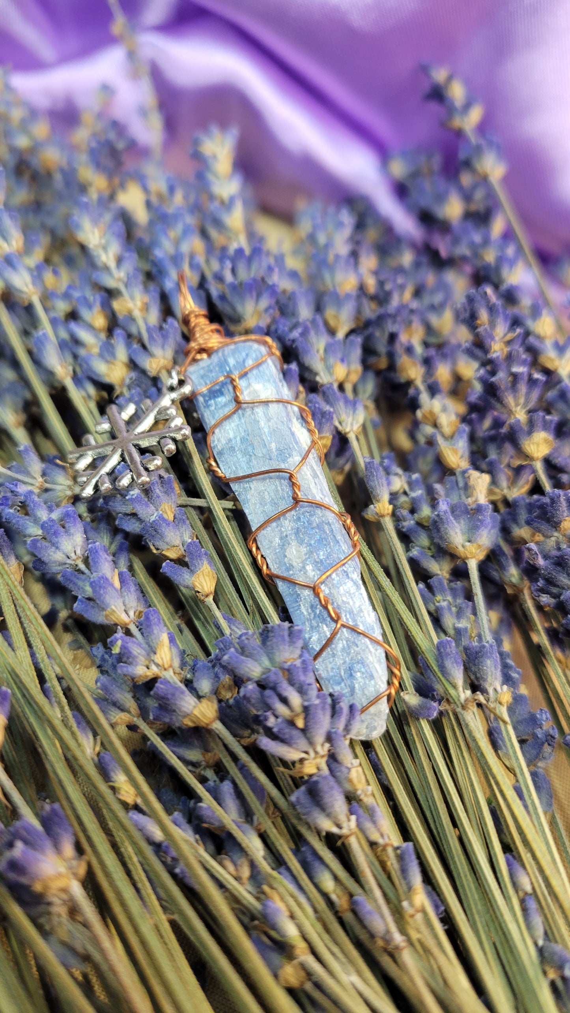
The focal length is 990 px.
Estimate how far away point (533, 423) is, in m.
0.117
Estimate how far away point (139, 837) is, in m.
0.089
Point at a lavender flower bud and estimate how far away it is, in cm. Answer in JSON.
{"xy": [376, 489], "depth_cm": 11.3}
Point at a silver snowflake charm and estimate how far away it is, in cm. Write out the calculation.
Pixel: (130, 444)
Edge pixels: (77, 483), (191, 389)
Size in the image = √((191 − 77)² + (483 − 389)²) = 148 px
Real size ≈ 1.7 cm
Distance = focal length × real size ÷ size in the image = 990 × 1.7 ÷ 148 = 11.4 cm
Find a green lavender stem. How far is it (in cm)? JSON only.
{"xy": [479, 600], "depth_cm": 10.6}
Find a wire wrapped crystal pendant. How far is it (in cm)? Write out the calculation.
Pixel: (290, 508)
Edge pixels: (180, 277), (384, 726)
Size in the image = √((384 − 180)² + (726 − 277)²) = 493 px
Real size ≈ 5.4 cm
Distance = focal length × real size ÷ size in the image = 990 × 5.4 ÷ 493 = 10.8 cm
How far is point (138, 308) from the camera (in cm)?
12.6
